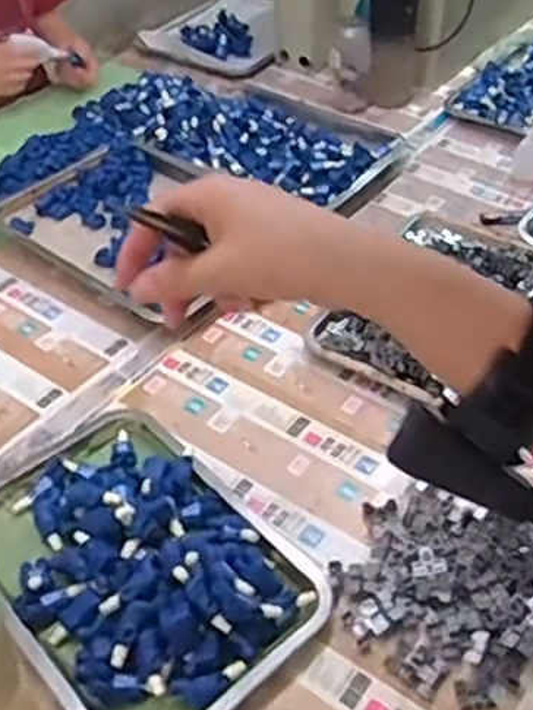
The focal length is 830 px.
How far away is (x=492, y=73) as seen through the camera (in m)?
1.315

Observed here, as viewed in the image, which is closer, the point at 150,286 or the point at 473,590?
the point at 150,286

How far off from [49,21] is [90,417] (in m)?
0.889

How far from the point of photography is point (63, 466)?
808 millimetres

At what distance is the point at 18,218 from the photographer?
42.54 inches

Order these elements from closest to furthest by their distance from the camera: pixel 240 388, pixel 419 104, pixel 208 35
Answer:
1. pixel 240 388
2. pixel 419 104
3. pixel 208 35

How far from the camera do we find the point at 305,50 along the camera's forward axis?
1.369 metres

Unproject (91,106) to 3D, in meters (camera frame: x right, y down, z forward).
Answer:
(-0.270, -0.387, 1.280)

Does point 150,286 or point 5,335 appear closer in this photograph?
point 150,286

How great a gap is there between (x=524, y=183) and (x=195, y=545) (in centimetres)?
71.0

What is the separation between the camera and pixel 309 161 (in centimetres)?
115.1

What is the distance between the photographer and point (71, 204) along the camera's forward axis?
1112 mm

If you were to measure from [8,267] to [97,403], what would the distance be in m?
0.260

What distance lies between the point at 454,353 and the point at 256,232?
0.338 ft

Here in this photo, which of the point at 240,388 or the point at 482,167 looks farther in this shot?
the point at 482,167

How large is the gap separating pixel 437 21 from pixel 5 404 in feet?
2.852

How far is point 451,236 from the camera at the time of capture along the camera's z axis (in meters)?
1.027

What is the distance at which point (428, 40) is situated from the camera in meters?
1.270

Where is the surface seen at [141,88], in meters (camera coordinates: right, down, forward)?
(-0.188, -0.402, 1.235)

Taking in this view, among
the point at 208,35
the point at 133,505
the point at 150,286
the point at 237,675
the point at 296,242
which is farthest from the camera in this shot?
the point at 208,35

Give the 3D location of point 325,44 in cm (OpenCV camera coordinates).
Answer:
(9.9, -52.1, 134.7)

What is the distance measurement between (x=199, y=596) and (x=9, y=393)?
33.7 cm

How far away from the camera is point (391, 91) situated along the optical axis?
51.41 inches
